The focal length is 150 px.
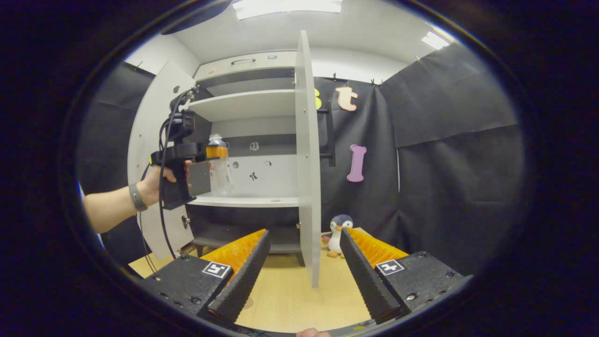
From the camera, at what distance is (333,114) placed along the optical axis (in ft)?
3.546

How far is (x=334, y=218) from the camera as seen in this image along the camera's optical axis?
66.3cm

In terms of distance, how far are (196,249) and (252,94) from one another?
2.788 ft

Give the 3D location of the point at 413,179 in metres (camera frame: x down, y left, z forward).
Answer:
(0.062, -0.840, 0.879)

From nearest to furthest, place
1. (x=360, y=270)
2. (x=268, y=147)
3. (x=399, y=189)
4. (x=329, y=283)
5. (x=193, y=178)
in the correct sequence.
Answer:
1. (x=360, y=270)
2. (x=329, y=283)
3. (x=193, y=178)
4. (x=268, y=147)
5. (x=399, y=189)

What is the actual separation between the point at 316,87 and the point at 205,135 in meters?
0.982

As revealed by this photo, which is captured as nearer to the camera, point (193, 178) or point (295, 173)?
point (193, 178)

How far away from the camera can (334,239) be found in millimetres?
650

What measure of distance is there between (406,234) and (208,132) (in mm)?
1625

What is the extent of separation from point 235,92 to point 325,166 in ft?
2.680

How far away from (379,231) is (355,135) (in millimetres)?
921

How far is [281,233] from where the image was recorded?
2.287ft

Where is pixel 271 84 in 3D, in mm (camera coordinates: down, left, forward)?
(-511, 147, 644)

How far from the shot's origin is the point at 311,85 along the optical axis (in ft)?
0.813

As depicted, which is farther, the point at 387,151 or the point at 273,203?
the point at 387,151

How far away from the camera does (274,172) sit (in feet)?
2.588

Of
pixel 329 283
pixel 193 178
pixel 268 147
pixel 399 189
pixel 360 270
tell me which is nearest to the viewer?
pixel 360 270

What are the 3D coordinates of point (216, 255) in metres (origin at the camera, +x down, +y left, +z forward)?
(0.071, 0.062, 0.082)

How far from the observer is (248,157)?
2.539 feet

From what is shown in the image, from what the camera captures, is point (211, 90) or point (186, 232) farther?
point (211, 90)

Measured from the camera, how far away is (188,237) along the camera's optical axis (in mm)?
443

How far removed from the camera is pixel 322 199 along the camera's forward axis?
3.517 feet

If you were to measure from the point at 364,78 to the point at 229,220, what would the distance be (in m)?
1.724
